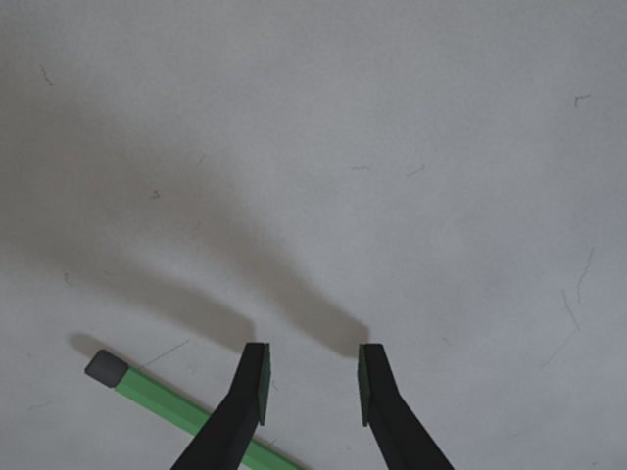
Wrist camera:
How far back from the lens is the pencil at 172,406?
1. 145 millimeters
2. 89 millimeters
1
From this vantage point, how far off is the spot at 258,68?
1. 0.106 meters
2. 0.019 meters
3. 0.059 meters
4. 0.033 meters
1
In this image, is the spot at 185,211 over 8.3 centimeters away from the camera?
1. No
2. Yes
2
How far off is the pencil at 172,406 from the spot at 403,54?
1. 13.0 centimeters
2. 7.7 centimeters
1
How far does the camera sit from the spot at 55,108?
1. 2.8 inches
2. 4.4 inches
2
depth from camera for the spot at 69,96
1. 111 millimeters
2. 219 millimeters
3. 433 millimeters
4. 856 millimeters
1
